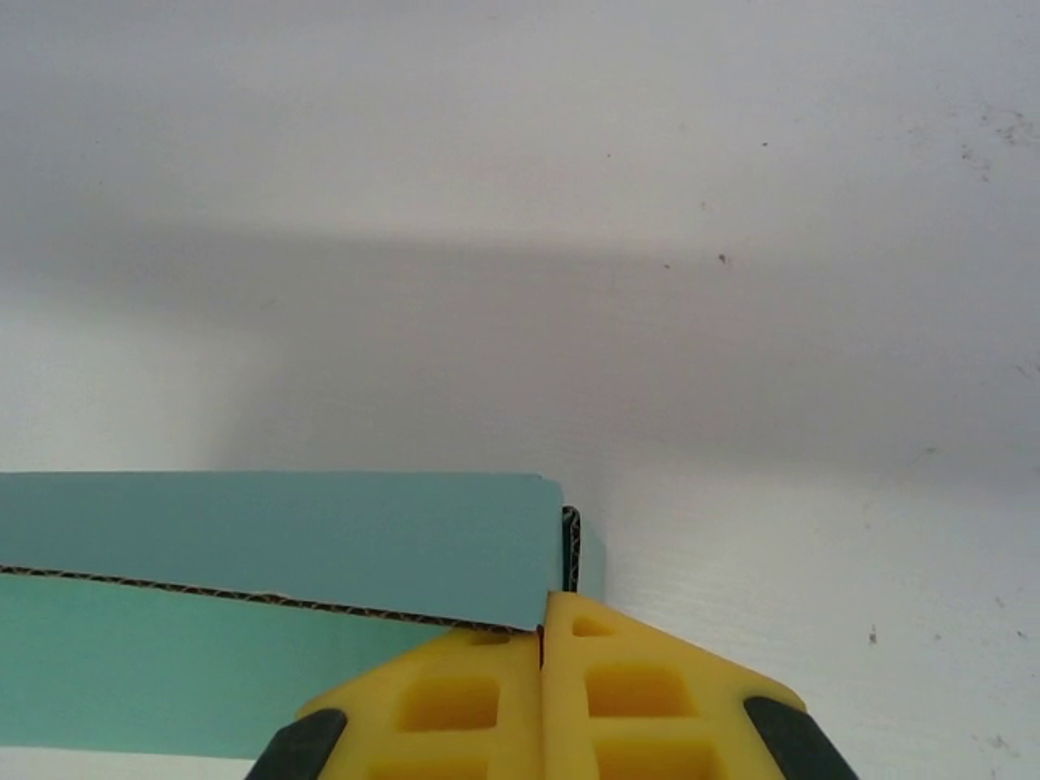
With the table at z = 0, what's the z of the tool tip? 114 mm
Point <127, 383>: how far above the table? 0 mm
